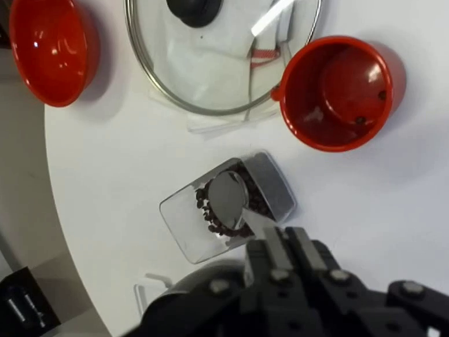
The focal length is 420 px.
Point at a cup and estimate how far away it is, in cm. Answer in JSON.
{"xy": [338, 93], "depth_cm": 40.2}
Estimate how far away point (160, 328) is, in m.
0.103
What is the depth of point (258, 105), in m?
0.459
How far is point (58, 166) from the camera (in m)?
0.745
